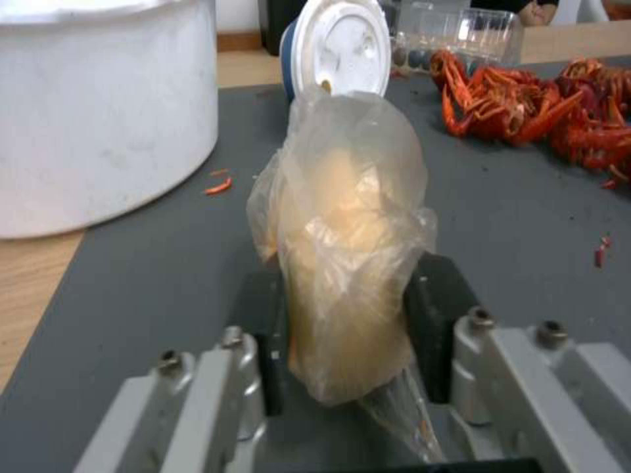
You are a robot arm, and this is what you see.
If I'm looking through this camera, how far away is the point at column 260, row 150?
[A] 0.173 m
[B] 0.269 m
B
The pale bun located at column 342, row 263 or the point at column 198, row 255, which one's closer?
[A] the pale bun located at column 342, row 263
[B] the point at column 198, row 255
A
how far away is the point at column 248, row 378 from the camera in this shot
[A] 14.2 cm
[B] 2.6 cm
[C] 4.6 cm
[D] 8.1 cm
D
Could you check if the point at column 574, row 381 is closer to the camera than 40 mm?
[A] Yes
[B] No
B
